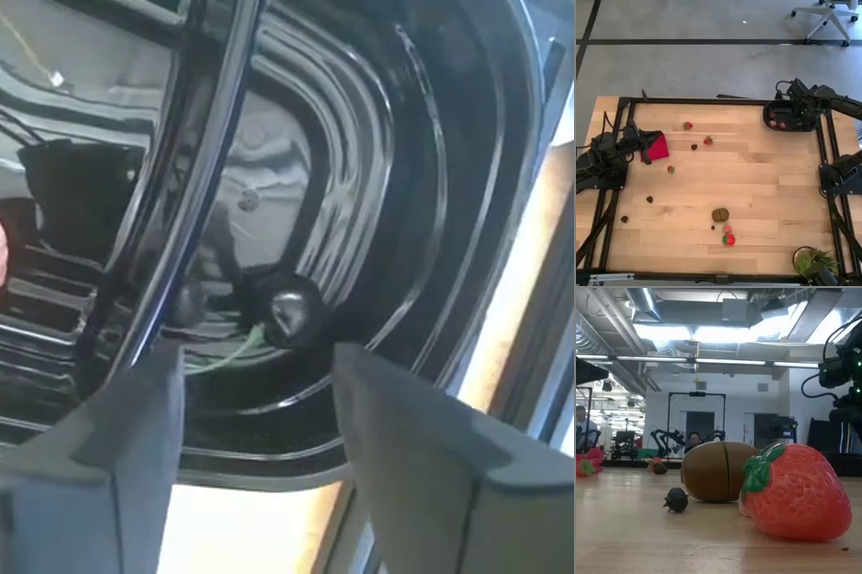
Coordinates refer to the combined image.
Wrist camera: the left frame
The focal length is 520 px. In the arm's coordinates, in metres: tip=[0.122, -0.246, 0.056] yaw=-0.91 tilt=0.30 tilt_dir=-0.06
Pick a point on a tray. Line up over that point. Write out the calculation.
Tray: pixel (455, 190)
Going straight down, the gripper lands at: (205, 315)
Offset right in the picture ~ 0.072 m
Offset up in the picture ~ 0.042 m
Picture right, in the arm's axes = (cos(yaw), sin(yaw)) = (cos(-0.91), sin(-0.91)) = (0.614, -0.790)
Picture up, in the arm's axes = (-sin(yaw), cos(yaw)) = (0.790, 0.614)
Move = offset right * picture right + offset up * picture up = 0.072 * (0.614, -0.790) + 0.042 * (0.790, 0.614) = (0.077, -0.031) m
New position = tip + move = (0.122, -0.246) + (0.077, -0.031) = (0.199, -0.277) m
Distance to move = sqrt(0.077**2 + (-0.031)**2) = 0.083 m
Lined up before moving (within 0.02 m)? 0.083 >= 0.02, so no
